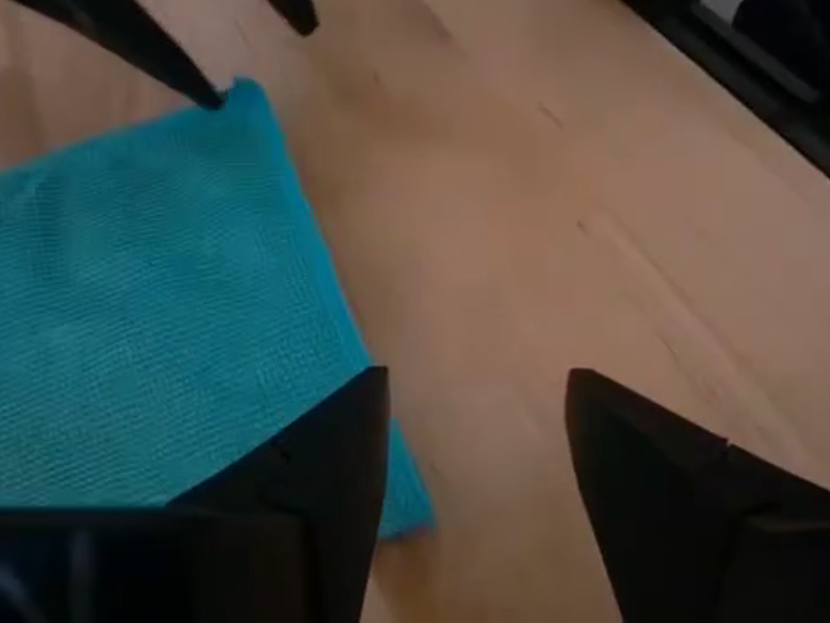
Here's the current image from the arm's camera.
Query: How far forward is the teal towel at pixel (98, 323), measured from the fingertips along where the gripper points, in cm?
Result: 5.0
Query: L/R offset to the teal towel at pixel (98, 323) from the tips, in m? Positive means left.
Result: 0.101
